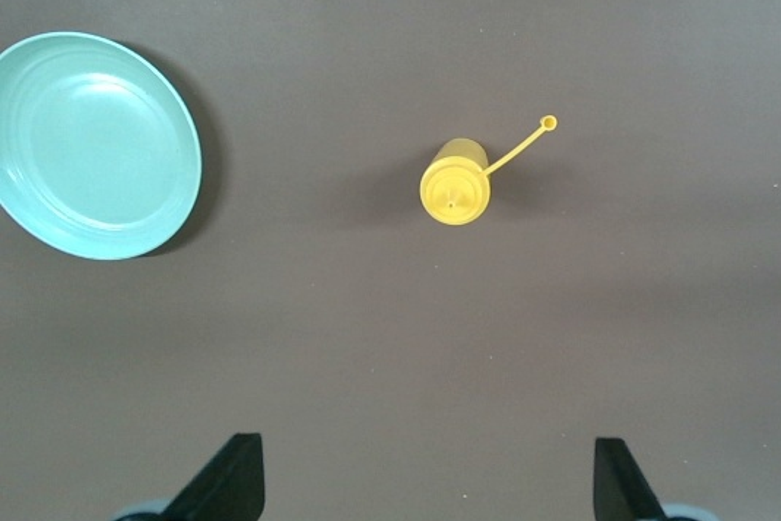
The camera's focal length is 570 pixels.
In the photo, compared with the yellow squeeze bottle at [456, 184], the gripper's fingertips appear lower.
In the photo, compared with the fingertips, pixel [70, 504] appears lower.
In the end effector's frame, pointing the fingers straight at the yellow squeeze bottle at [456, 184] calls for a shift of 0.3 centimetres right and 7.4 centimetres up.
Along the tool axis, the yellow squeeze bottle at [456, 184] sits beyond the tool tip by 21.7 centimetres.
